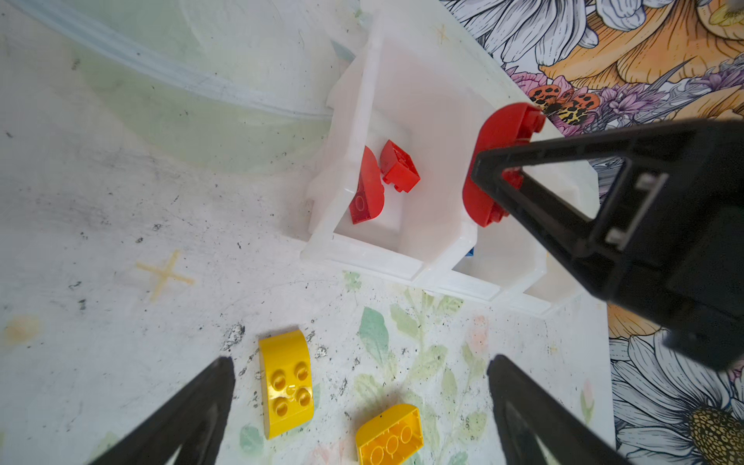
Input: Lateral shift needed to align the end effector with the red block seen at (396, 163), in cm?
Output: right 3.4 cm
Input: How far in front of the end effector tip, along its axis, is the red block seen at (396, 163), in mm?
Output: 180 mm
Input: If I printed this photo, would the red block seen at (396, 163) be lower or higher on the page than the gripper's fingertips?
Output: higher
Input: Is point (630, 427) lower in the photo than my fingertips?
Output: yes
